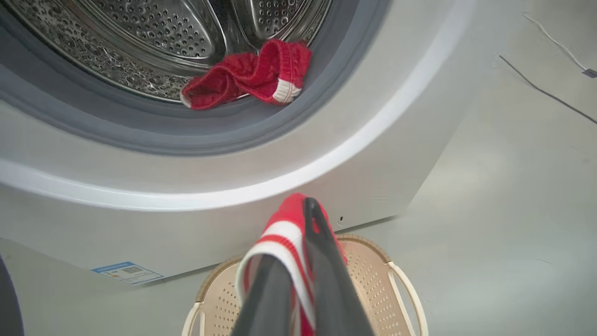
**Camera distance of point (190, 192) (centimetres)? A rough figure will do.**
Point (190, 192) sits about 29 cm away.

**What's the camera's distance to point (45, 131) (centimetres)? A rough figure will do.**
Roughly 19 cm.

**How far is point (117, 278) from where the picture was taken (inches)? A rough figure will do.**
That's 16 in.

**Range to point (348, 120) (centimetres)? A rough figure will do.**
That's 26 cm.

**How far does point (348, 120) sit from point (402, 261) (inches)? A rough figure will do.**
Somewhere around 16 in.

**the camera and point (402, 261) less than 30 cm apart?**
No.

